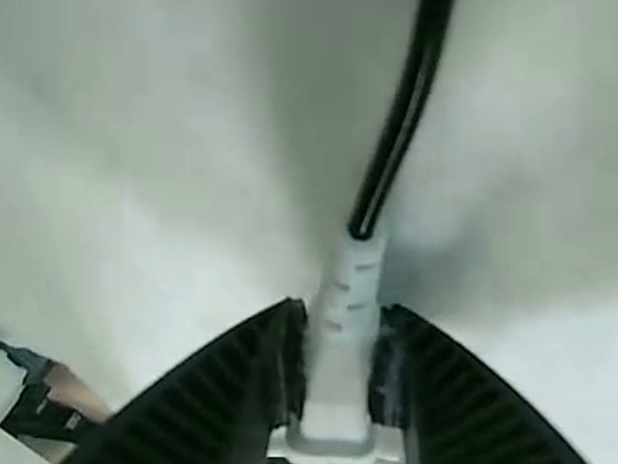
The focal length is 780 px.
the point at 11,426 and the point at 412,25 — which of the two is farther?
the point at 11,426

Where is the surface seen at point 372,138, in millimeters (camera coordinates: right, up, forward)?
(8, 12, 97)

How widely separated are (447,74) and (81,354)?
0.425 ft

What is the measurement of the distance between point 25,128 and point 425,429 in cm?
7.8

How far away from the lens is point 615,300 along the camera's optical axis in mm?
98

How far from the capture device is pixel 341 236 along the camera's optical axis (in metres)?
0.111

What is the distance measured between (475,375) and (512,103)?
41mm

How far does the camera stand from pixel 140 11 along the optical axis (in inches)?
3.89

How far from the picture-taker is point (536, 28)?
7.6 cm

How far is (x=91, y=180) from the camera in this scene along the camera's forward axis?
131 millimetres

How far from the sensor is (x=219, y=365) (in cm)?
11.4

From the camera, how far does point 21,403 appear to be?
0.693 ft

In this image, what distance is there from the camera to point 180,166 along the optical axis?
0.118 m

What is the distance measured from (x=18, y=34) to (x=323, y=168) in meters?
0.047

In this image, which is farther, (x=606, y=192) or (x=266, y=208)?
(x=266, y=208)

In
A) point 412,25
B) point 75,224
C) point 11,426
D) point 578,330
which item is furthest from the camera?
point 11,426

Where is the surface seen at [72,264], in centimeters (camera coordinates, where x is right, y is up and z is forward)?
(-4.5, -0.6, 15.5)
